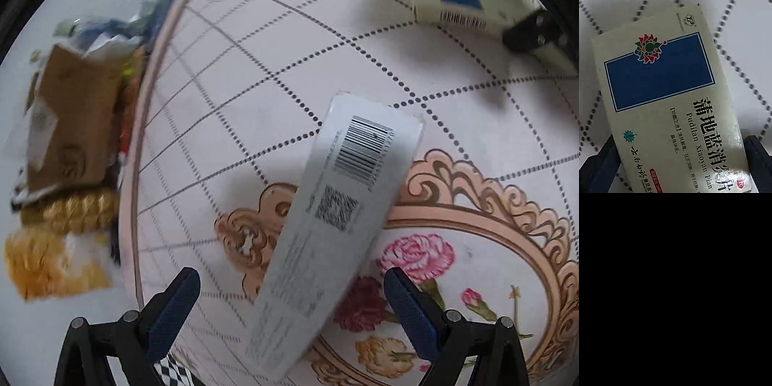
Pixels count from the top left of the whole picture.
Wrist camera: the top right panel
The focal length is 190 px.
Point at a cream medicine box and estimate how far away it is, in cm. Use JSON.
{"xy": [665, 100], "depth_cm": 9.4}
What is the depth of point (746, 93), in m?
0.129
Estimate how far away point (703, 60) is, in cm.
9.5
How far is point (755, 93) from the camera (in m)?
0.129
